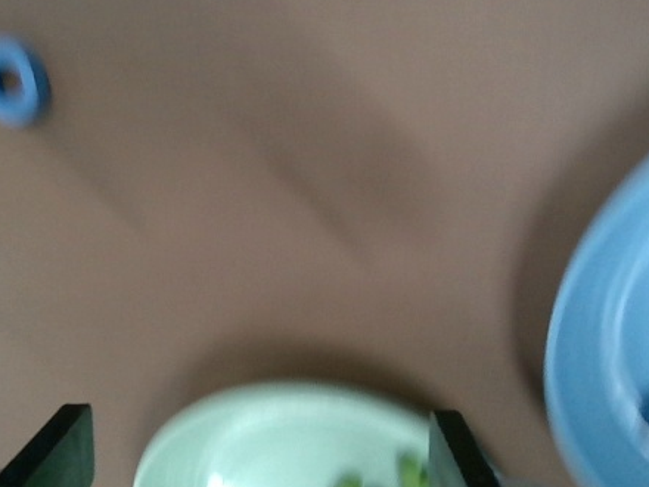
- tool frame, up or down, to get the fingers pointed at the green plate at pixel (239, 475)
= down
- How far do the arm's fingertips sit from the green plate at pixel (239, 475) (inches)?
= 5
